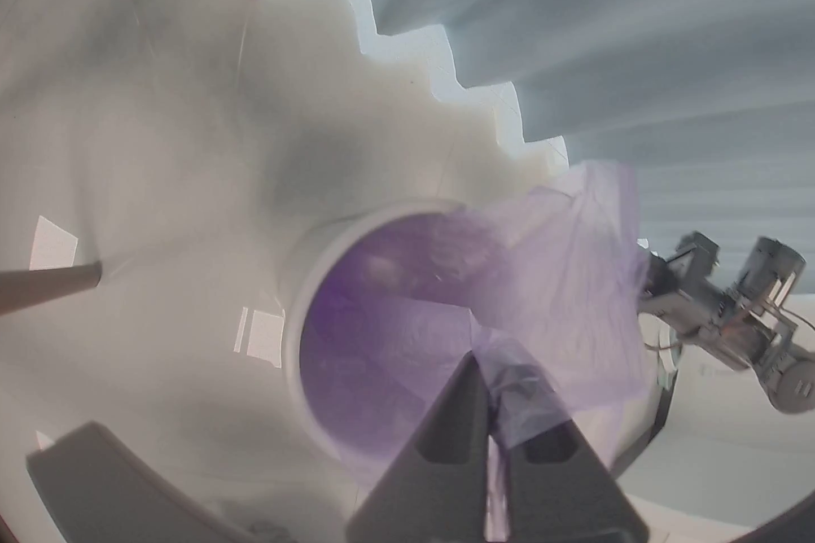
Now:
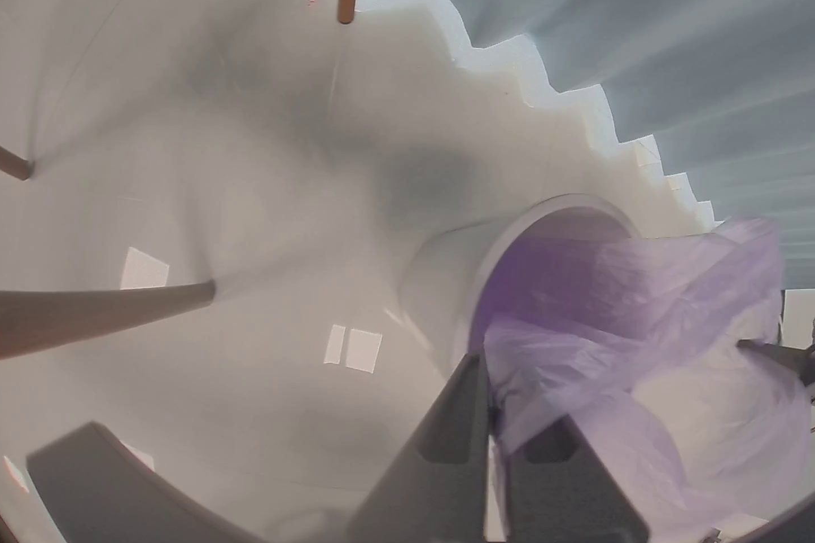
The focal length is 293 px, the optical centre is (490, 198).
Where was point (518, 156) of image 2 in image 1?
[417, 148]
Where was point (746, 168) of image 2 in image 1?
[651, 179]
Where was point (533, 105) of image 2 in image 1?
[439, 98]
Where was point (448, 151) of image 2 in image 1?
[343, 138]
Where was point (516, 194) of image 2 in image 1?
[411, 187]
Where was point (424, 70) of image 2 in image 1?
[327, 52]
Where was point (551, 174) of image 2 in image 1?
[451, 168]
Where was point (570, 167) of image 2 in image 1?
[472, 164]
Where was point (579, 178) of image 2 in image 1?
[481, 175]
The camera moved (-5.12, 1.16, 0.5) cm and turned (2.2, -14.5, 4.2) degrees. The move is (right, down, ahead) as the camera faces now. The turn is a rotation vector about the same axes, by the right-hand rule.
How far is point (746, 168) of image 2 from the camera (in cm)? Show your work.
In image 1: (651, 179)
Lens distortion: too large to triangulate
Depth by eye ≈ 59.8 cm
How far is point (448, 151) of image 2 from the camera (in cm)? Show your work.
In image 1: (343, 138)
Lens distortion: too large to triangulate
Depth by eye ≈ 43.7 cm
